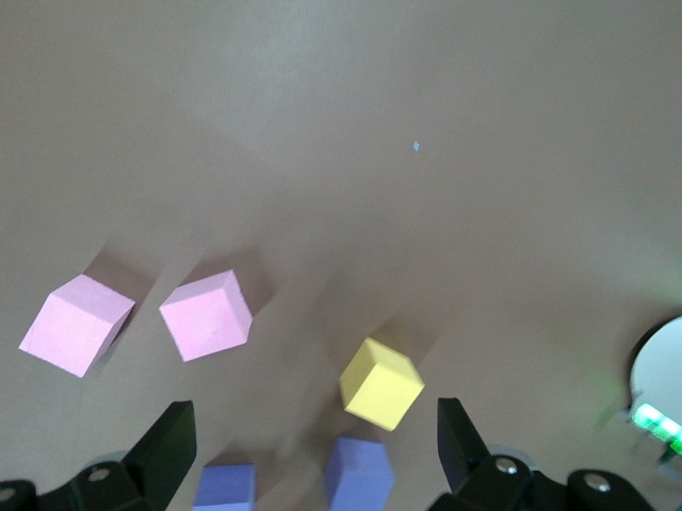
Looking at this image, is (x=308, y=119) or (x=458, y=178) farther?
(x=458, y=178)

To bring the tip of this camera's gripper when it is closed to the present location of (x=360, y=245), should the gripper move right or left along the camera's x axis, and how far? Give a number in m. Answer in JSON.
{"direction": "right", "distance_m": 0.029}

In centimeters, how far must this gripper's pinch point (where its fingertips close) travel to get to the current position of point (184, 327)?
26.2

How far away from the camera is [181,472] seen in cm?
13.8

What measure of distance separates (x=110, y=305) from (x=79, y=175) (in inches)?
5.09

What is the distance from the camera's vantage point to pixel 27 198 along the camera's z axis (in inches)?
15.51

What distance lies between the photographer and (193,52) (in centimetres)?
38.0

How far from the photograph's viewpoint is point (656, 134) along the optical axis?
45.8cm

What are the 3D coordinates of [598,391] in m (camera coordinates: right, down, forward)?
(0.336, 0.177, 0.539)

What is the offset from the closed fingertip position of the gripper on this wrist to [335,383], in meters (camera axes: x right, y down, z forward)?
(0.001, 0.090, 0.323)

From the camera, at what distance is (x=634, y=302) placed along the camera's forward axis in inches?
20.13

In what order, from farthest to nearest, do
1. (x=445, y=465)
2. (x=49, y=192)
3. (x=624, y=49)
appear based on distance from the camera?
(x=624, y=49) > (x=49, y=192) > (x=445, y=465)

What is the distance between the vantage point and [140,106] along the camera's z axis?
1.267 ft

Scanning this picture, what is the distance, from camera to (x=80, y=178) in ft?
1.297

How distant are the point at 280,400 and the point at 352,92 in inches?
13.81

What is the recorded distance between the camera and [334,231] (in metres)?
0.440

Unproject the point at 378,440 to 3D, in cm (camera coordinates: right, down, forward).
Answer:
(4.4, 23.0, 51.5)

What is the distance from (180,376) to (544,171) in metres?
0.463

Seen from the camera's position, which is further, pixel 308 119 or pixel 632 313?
pixel 632 313

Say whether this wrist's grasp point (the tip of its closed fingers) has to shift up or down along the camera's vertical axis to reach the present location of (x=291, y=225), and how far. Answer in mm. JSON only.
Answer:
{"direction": "up", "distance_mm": 93}

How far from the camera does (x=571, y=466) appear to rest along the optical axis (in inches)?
22.32

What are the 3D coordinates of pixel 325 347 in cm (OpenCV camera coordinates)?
(-2.1, 10.4, 47.3)

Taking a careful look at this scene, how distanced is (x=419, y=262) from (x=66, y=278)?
0.371m

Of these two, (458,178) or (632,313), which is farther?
(632,313)

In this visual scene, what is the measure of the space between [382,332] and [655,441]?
1.417ft

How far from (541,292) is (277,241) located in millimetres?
317

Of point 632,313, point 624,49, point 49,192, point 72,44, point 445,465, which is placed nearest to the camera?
point 445,465
